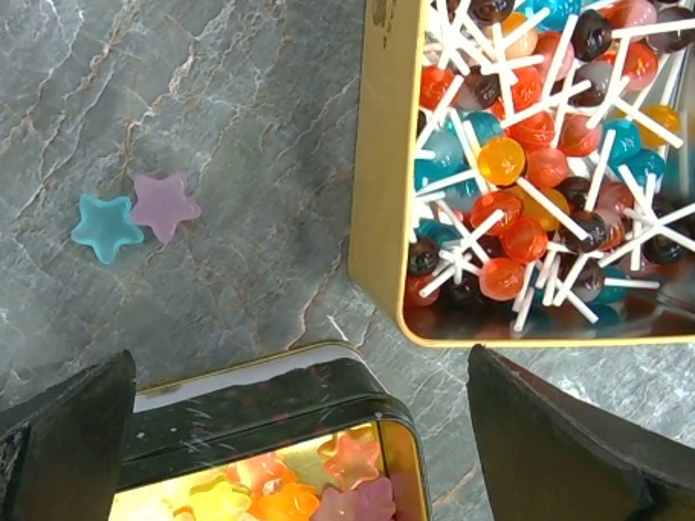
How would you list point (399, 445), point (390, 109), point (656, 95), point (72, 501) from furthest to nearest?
point (656, 95)
point (399, 445)
point (390, 109)
point (72, 501)

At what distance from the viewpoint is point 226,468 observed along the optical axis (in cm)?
20.4

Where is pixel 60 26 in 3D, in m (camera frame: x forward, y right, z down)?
(0.170, -0.083, -0.068)

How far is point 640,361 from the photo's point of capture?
24.9cm

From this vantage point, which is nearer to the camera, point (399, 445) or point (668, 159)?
point (399, 445)

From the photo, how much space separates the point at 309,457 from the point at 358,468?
0.062 ft

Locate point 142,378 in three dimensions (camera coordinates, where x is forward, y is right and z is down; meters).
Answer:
(0.199, -0.070, 0.040)

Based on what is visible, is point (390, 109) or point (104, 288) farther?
point (104, 288)

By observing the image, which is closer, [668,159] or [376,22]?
[376,22]

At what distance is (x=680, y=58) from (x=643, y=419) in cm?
14.3

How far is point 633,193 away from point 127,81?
164 millimetres

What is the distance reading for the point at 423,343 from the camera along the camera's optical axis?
162mm

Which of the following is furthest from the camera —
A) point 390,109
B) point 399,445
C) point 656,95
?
point 656,95

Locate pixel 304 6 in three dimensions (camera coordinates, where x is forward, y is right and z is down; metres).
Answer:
(0.187, -0.013, -0.078)

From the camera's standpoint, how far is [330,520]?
218 mm

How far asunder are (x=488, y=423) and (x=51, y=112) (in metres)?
0.15

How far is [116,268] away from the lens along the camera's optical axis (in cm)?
18.9

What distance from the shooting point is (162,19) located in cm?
17.7

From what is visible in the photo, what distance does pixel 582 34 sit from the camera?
19.2cm

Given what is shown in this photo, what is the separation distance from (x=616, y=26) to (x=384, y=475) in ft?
0.56

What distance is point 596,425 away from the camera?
98 millimetres

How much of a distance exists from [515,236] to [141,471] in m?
0.13

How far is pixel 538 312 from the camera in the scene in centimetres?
19.4
